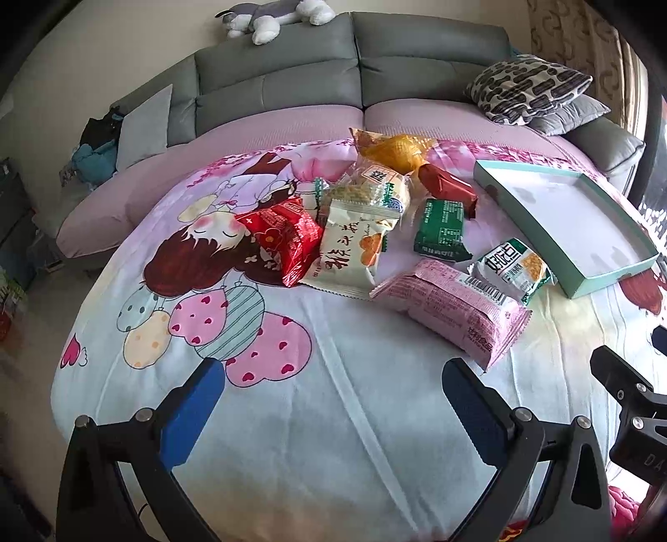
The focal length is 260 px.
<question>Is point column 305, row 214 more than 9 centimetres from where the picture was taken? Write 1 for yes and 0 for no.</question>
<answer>1</answer>
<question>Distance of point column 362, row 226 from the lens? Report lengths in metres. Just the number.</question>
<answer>0.22</answer>
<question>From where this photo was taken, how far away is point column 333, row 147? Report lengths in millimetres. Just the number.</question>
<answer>415</answer>
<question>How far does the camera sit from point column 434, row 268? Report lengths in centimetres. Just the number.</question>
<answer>17</answer>
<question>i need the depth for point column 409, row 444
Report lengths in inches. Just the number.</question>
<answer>5</answer>
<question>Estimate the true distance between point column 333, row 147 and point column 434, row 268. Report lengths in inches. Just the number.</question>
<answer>14</answer>
